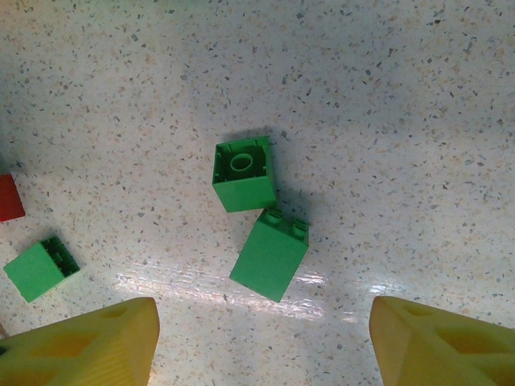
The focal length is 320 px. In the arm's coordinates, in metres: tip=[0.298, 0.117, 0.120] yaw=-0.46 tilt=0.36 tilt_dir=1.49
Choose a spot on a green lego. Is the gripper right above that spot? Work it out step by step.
Green lego: pixel (274, 249)
Spot straight below the gripper: (282, 242)
Error right in the image: about -0.004 m
Error up in the image: about -0.004 m
Image right, in the arm's axes = (cos(yaw), sin(yaw)) = (cos(-0.46), sin(-0.46)) = (0.896, -0.444)
Image up, in the arm's axes = (-sin(yaw), cos(yaw)) = (0.444, 0.896)
Move = error right * image right + error up * image up = -0.004 * (0.896, -0.444) + (-0.004) * (0.444, 0.896) = (-0.005, -0.002) m
Goal = tip + move = (0.298, 0.117) + (-0.005, -0.002) = (0.293, 0.115) m
Distance to move = sqrt((-0.005)^2 + (-0.002)^2) = 0.005 m
Lined up (within 0.02 m)? 0.005 < 0.02, so yes
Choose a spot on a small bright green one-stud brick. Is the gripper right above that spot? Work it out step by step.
Small bright green one-stud brick: pixel (45, 264)
Spot straight below the gripper: (282, 242)
Error right in the image: about -0.165 m
Error up in the image: about -0.026 m
Image right, in the arm's axes = (cos(yaw), sin(yaw)) = (cos(-0.46), sin(-0.46)) = (0.896, -0.444)
Image up, in the arm's axes = (-sin(yaw), cos(yaw)) = (0.444, 0.896)
Move = error right * image right + error up * image up = -0.165 * (0.896, -0.444) + (-0.026) * (0.444, 0.896) = (-0.159, 0.050) m
Goal = tip + move = (0.298, 0.117) + (-0.159, 0.050) = (0.139, 0.167) m
Distance to move = sqrt((-0.159)^2 + 0.050^2) = 0.167 m
Lined up (within 0.02 m)? 0.167 >= 0.02, so no
